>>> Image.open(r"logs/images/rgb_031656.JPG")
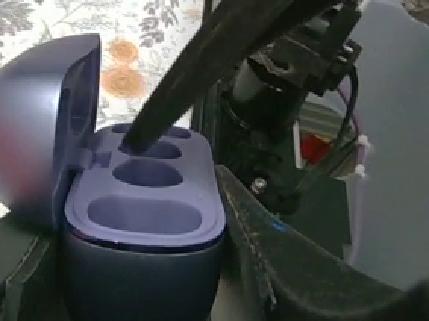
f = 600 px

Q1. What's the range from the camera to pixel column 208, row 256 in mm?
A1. Looks like 96 millimeters.

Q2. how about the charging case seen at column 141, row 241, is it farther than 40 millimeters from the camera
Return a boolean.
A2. True

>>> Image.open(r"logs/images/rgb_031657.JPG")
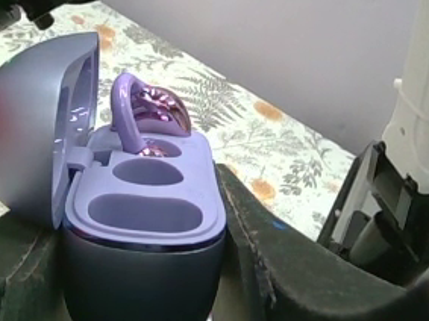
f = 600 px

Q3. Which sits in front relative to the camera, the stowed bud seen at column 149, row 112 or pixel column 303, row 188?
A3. Pretty sure it's the stowed bud seen at column 149, row 112.

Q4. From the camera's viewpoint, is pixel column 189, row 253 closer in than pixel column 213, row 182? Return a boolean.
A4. True

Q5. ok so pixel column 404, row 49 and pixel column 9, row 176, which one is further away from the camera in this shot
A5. Pixel column 404, row 49 sits farther back.

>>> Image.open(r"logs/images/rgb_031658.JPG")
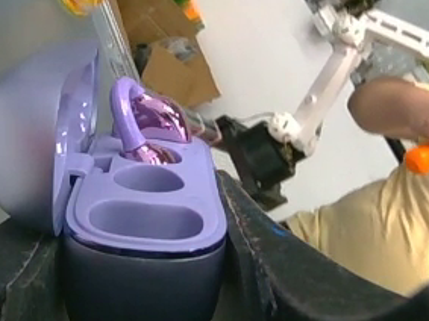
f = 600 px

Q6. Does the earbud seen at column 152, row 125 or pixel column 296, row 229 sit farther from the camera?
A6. Pixel column 296, row 229, it's more distant.

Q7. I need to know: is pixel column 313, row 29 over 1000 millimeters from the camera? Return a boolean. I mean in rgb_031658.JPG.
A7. True

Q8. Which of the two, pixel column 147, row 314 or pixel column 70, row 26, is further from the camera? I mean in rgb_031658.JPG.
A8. Pixel column 70, row 26 sits farther back.

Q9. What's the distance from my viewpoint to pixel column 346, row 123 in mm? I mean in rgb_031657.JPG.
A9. Pixel column 346, row 123 sits about 827 millimeters away.

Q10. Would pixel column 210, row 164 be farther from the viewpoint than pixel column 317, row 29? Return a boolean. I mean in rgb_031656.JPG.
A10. False

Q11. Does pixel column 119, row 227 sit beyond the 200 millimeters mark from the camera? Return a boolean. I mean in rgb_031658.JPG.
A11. False

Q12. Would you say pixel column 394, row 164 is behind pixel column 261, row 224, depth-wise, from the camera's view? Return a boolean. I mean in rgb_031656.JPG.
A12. True

